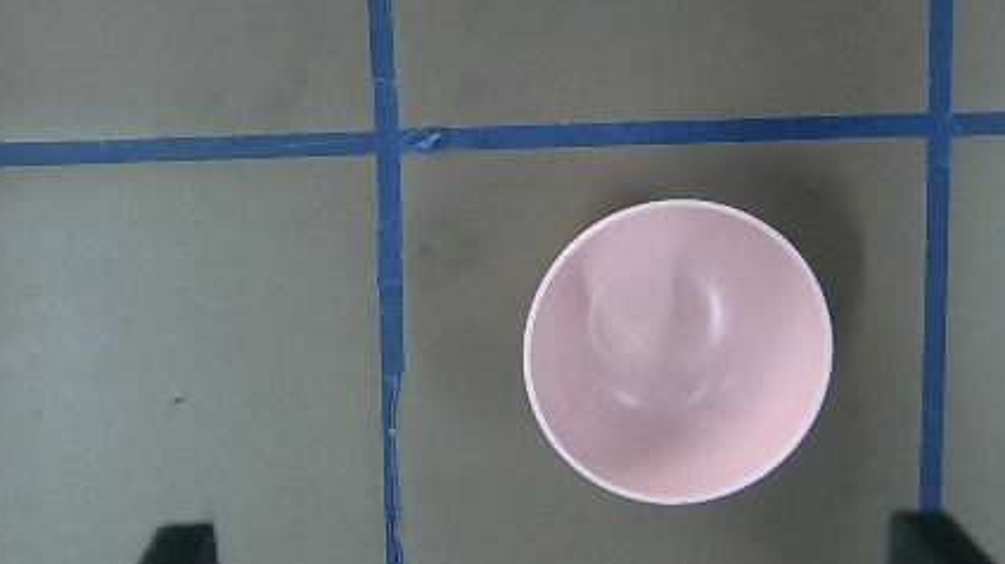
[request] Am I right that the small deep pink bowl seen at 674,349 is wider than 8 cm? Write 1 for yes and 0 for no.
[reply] 1
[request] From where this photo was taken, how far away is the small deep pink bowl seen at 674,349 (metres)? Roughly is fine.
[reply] 0.47
